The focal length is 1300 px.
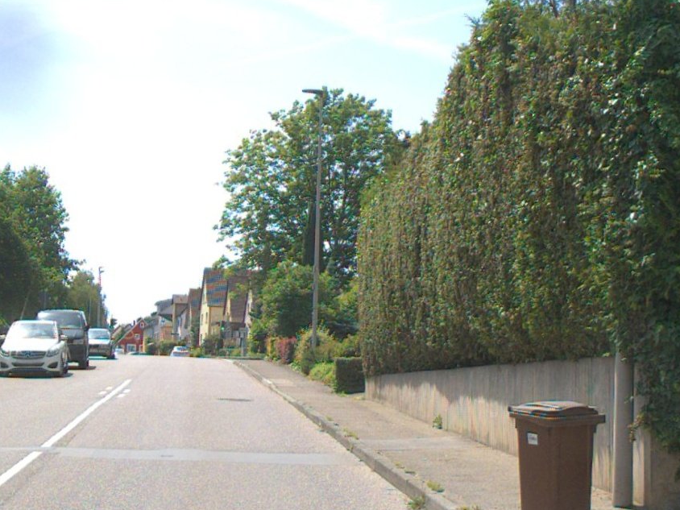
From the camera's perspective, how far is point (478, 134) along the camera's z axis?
559 inches

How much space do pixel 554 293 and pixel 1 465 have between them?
601 centimetres

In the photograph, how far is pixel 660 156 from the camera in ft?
31.6

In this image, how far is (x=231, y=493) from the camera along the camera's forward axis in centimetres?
1184

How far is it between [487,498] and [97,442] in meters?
6.94

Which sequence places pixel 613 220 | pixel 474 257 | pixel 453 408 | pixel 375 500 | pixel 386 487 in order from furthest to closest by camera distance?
1. pixel 453 408
2. pixel 474 257
3. pixel 386 487
4. pixel 375 500
5. pixel 613 220

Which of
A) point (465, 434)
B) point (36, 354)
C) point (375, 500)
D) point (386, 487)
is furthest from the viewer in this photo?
point (36, 354)

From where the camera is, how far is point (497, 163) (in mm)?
13233

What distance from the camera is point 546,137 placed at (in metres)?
11.3

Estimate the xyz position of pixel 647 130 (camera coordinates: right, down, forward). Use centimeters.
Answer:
(226, -87, 986)

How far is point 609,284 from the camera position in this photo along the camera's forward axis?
10481 millimetres

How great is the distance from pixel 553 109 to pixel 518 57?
1140 millimetres

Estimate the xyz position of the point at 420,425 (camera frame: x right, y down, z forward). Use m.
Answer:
(1.14, 2.31, 18.48)

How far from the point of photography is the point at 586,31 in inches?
422

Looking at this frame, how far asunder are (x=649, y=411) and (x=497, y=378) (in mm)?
5357

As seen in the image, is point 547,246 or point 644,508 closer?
point 644,508

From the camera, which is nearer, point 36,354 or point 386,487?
point 386,487

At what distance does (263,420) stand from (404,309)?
2.82 m

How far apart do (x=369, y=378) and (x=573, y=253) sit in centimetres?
1502

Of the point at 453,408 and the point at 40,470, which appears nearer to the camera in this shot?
the point at 40,470

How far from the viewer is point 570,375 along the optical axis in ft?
41.3

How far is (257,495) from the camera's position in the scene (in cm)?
1171

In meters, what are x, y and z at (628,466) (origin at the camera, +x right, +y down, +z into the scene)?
(2.27, 1.58, 10.37)
